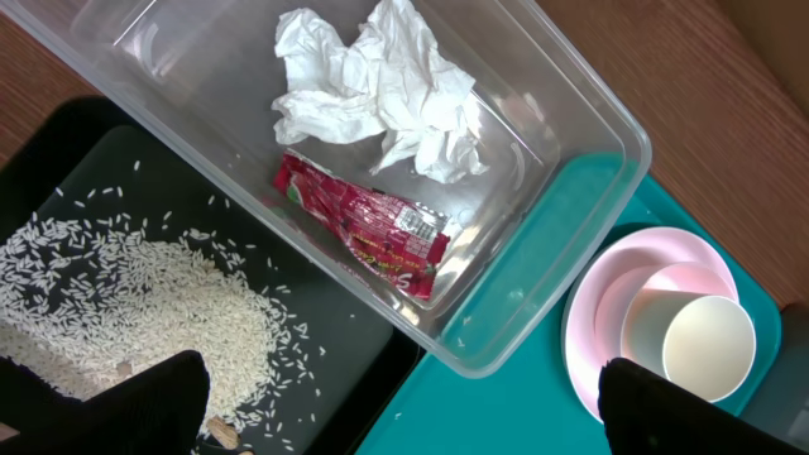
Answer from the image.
Where does the tray at 512,412 sit laterally compared with the fingertips? right 0.093 m
gap between jaw tips and the white napkin at 372,87? 0.209 m
From where this photo was taken, how far away is the tray at 512,412? 0.355 m
What's the distance from the claw tips to the red wrapper at 388,229? 0.213 m
From the hand camera, give the tray at 512,412's vertical offset from the gripper centerline. down 0.227 m
